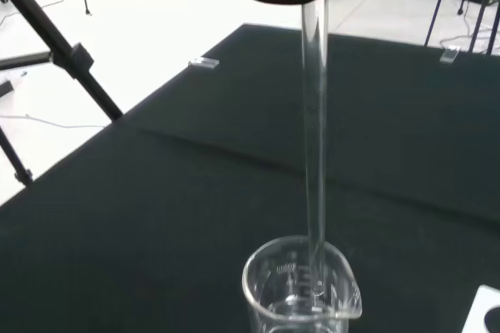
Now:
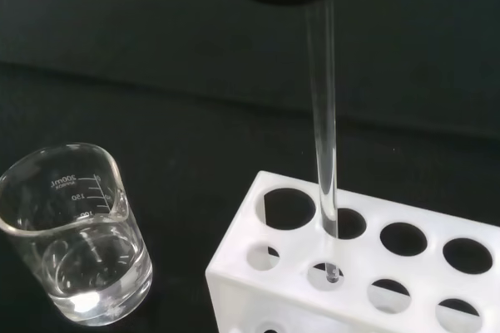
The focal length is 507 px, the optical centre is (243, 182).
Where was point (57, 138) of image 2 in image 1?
[244, 216]
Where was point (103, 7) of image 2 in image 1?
[273, 97]
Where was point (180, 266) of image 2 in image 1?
out of view
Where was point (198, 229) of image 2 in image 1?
[385, 322]
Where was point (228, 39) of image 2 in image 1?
[393, 137]
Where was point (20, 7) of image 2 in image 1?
[199, 91]
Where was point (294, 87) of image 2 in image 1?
[465, 191]
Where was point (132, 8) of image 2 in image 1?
[299, 100]
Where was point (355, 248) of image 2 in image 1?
out of view
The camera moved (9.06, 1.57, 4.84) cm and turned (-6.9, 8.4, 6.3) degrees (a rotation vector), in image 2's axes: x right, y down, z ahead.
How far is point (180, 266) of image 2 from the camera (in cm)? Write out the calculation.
Same point in image 1: out of view, so can't triangulate
Estimated depth ≈ 34.7 cm
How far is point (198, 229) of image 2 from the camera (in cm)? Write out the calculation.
Same point in image 1: (385, 322)
Lens distortion: small
With the camera's turn undone = (385, 322) rotated by (6.9, -8.4, -6.3) degrees = (316, 243)
Disparity in x = 316 − 198 = 118 px
Pixels from centre = 316 − 243 = 73 px
Depth = (focal length × move right − pixels from centre × move ahead) ÷ disparity = (507 × 9.06 − 73 × 4.84) ÷ 118 = (4593.42 − 353.32) ÷ 118 = 4240.1 ÷ 118 = 35.9 cm
